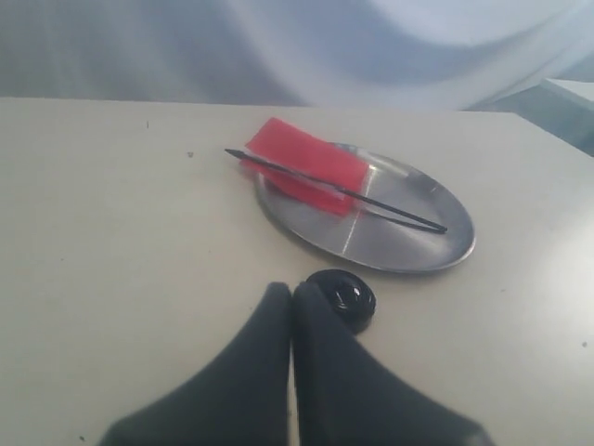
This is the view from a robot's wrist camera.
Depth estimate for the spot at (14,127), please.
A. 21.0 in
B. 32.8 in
A
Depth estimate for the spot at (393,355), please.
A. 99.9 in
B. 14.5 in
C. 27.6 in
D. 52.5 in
B
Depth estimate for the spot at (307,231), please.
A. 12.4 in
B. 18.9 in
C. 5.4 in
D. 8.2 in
B
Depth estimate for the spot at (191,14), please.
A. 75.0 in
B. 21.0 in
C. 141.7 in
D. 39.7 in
D
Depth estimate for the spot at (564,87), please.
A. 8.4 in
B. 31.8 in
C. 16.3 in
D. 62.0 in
D
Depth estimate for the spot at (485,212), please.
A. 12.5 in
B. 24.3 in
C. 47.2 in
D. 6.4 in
B
